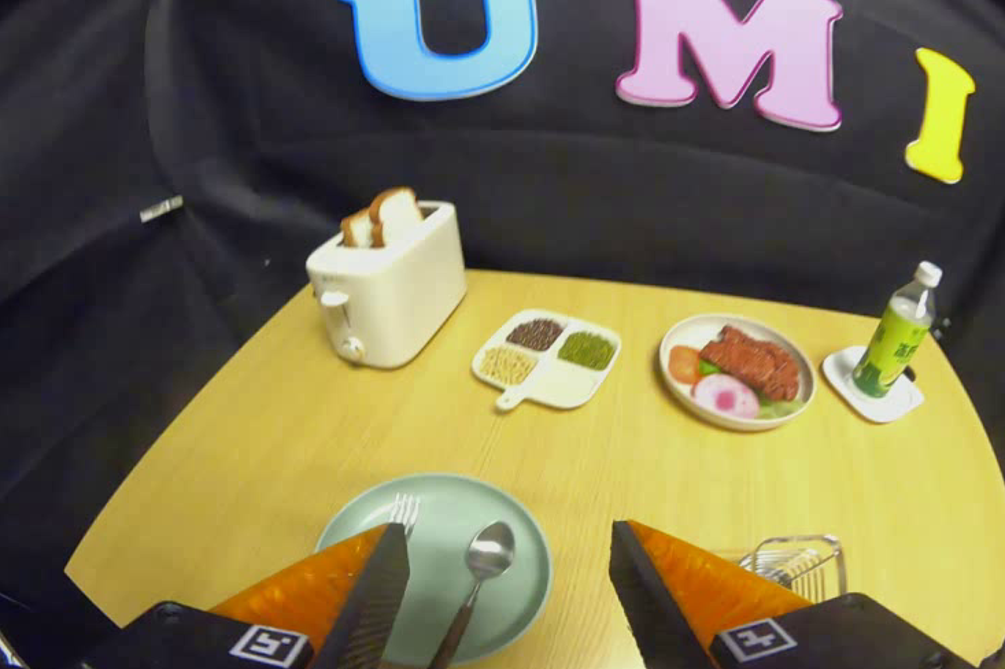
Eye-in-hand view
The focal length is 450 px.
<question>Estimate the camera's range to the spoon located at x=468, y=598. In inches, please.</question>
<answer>12.5 in</answer>
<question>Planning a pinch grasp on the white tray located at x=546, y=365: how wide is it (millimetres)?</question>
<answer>177 mm</answer>
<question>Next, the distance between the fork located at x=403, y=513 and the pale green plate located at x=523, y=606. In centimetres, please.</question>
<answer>15.0 cm</answer>
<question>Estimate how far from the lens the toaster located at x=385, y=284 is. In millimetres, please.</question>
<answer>497 mm</answer>
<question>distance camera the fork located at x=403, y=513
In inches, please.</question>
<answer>15.3 in</answer>
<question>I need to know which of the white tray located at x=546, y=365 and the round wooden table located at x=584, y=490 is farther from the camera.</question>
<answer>the white tray</answer>
